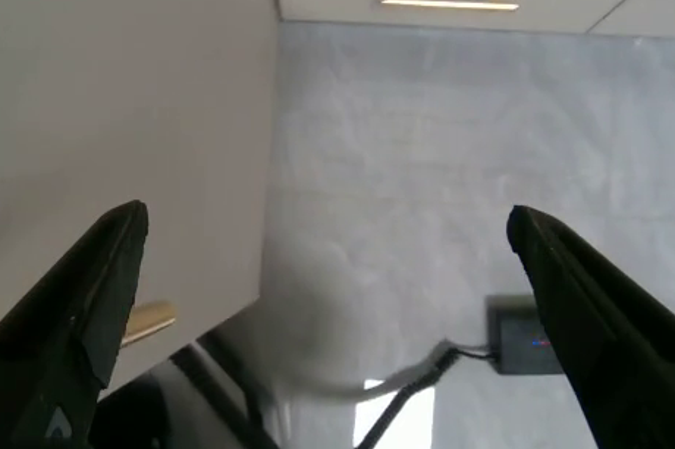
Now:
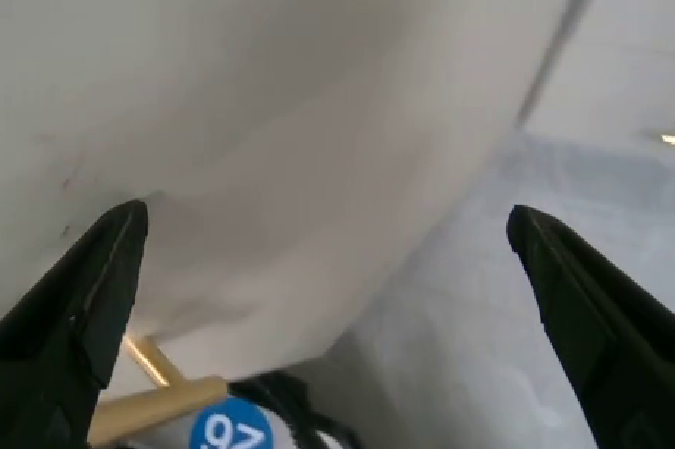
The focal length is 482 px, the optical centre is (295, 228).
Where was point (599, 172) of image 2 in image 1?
[373, 51]
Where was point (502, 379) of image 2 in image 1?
[322, 253]
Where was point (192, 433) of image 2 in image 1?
hidden
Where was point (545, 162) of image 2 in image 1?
[326, 49]
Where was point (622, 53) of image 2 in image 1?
out of view
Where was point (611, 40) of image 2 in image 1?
out of view
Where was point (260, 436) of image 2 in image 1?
hidden
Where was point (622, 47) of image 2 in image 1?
out of view
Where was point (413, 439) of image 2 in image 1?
[256, 325]
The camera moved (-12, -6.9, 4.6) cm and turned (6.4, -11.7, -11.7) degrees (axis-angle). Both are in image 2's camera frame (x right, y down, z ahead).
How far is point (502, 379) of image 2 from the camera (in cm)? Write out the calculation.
Match in image 1: (322, 253)
Lens distortion: small
Corrected for the turn = (322, 253) rotated by (-6.4, 11.7, 11.7) degrees = (412, 325)
Disparity in x = 412 - 502 = -90 px
Pixels from centre = 412 - 295 = 117 px
Depth = (focal length * move right - pixels from centre * move ahead) / disparity = (482 * (-12) - 117 * 4.6) / (-90) = (-5784 - 538.2) / (-90) = -6322.2 / (-90) = 70.2 cm
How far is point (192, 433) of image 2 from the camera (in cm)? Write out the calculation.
Match in image 1: hidden, so can't triangulate
Estimated depth ≈ 53.4 cm
